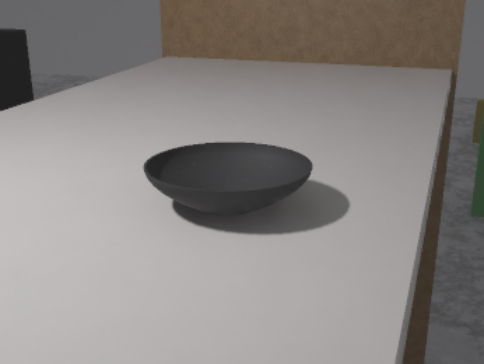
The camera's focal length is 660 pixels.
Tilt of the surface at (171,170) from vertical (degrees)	47°
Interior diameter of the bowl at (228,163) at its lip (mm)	140 mm
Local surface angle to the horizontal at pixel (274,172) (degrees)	37°
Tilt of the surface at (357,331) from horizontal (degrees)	0°
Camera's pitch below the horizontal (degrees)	18°
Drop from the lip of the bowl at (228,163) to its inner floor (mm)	35 mm
